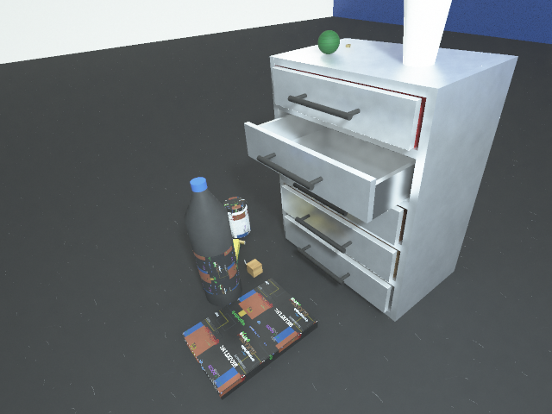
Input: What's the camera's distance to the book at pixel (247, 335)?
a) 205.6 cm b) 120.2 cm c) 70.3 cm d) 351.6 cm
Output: c) 70.3 cm
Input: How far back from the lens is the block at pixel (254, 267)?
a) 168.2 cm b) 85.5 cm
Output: b) 85.5 cm
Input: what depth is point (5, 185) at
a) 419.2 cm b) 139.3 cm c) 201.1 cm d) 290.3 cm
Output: b) 139.3 cm
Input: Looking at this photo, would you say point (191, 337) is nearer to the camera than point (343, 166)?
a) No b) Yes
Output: a) No
